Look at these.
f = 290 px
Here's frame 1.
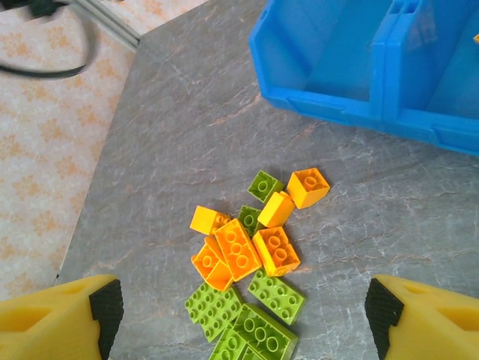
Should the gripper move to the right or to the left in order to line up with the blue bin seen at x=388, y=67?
Right.
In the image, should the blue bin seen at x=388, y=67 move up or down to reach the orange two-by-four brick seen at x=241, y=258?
Down.
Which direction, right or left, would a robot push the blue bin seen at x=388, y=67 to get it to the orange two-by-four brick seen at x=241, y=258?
Left.
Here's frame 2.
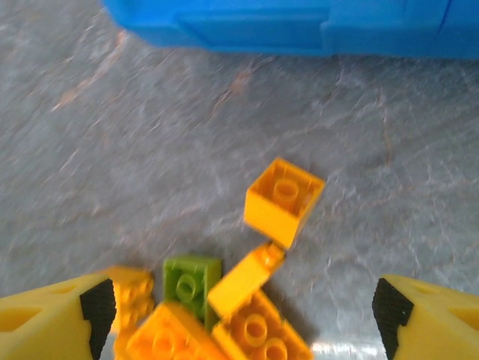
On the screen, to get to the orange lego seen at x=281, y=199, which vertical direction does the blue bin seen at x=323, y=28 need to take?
Down.
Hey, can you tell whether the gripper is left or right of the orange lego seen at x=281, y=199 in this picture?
Left.
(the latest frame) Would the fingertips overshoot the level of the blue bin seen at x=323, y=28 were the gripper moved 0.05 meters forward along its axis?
No.
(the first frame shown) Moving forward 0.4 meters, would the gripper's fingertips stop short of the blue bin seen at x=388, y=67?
No.
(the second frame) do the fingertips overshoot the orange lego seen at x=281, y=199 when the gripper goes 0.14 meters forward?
Yes.
